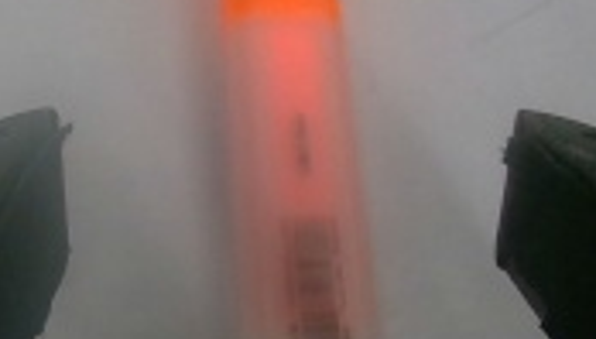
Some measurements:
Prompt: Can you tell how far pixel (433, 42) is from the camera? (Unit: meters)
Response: Roughly 0.176 m.

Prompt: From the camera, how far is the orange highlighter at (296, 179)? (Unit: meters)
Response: Roughly 0.136 m.

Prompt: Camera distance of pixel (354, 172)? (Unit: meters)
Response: Roughly 0.143 m.

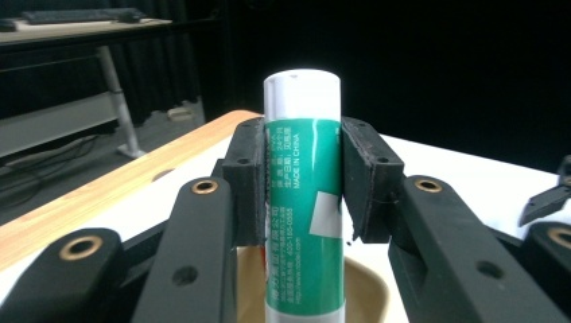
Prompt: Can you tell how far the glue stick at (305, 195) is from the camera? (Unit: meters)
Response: Roughly 0.095 m.

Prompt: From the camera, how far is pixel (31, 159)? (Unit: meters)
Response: Roughly 1.654 m.

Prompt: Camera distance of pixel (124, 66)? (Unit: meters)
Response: Roughly 1.796 m.

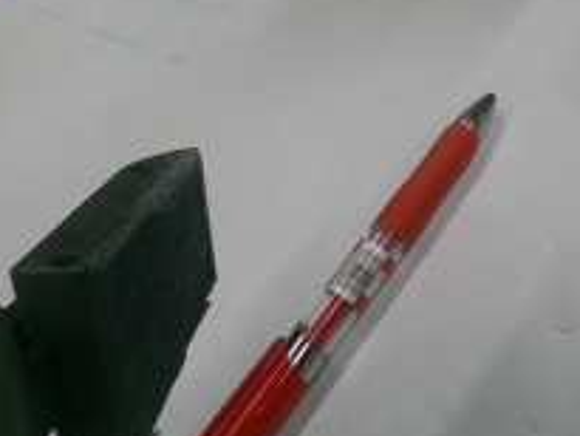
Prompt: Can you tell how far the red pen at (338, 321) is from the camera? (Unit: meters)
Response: Roughly 0.154 m.

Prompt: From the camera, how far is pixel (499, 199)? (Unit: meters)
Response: Roughly 0.163 m.

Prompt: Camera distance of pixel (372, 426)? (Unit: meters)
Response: Roughly 0.144 m.

